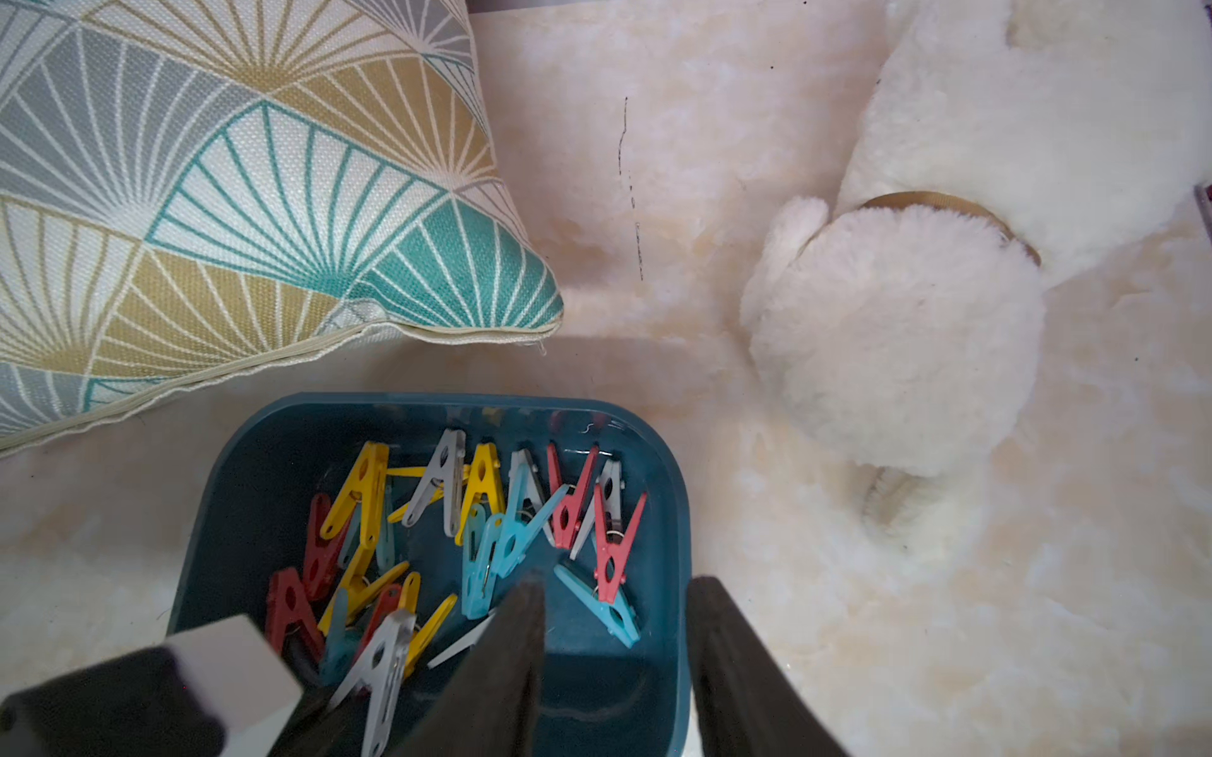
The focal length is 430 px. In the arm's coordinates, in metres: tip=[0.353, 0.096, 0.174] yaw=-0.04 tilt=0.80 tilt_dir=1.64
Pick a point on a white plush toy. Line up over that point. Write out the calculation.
White plush toy: pixel (899, 327)
Where the gripper would land: (641, 562)
Offset right in the picture: about 0.106 m
Offset up in the picture: about 0.087 m
Picture right, in the arm's axes = (cos(yaw), sin(yaw)) = (cos(-0.04), sin(-0.04)) = (0.999, -0.040)
Picture up, in the arm's axes = (-sin(yaw), cos(yaw)) = (0.040, 0.999)
Move = offset right * picture right + offset up * picture up = 0.106 * (0.999, -0.040) + 0.087 * (0.040, 0.999) = (0.109, 0.083) m
Goal = tip + move = (0.353, 0.096) + (0.109, 0.083) = (0.462, 0.179) m
Length of the move = sqrt(0.109^2 + 0.083^2) = 0.137 m
Lined up before moving (within 0.02 m)? 0.137 >= 0.02, so no
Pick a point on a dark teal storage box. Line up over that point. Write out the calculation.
Dark teal storage box: pixel (262, 471)
Where the gripper would land: (641, 562)
Offset right in the picture: about -0.212 m
Offset up in the picture: about 0.043 m
Picture right, in the arm's axes = (cos(yaw), sin(yaw)) = (cos(-0.04), sin(-0.04)) = (0.999, -0.040)
Picture up, in the arm's axes = (-sin(yaw), cos(yaw)) = (0.040, 0.999)
Move = offset right * picture right + offset up * picture up = -0.212 * (0.999, -0.040) + 0.043 * (0.040, 0.999) = (-0.210, 0.051) m
Goal = tip + move = (0.353, 0.096) + (-0.210, 0.051) = (0.143, 0.147) m
Length of the move = sqrt((-0.210)^2 + 0.051^2) = 0.216 m
Lined up before moving (within 0.02 m)? 0.216 >= 0.02, so no
